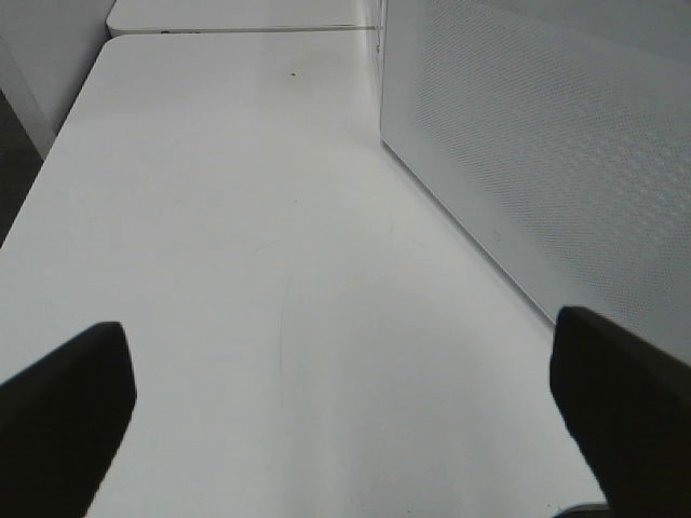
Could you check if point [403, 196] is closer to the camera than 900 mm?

Yes.

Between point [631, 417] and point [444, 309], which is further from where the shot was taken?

Point [444, 309].

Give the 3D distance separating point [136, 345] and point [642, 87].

368 mm.

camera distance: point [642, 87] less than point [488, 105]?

Yes.

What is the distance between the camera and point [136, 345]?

403 mm.

